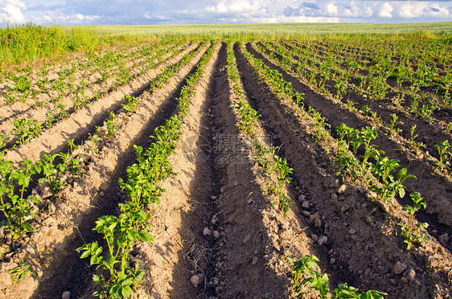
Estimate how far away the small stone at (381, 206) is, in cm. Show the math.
Opposite edges: (375, 199), (388, 212)
Real size ≈ 29.4 cm
Apparent size = √((388 - 375)² + (212 - 199)²) = 18 px
Focal length ≈ 260 px
Depth = focal length · real size / apparent size = 260 · 29.4 / 18 = 424.7 cm
